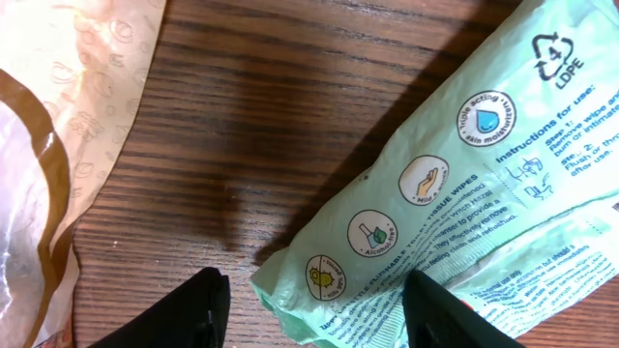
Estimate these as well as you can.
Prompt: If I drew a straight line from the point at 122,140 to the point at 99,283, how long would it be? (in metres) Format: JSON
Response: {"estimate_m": 0.055}

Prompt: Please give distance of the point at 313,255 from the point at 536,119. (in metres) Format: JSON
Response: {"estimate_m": 0.064}

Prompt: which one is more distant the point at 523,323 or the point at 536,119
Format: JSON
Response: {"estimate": "point at 523,323"}

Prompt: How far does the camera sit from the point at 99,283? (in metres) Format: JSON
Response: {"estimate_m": 0.109}

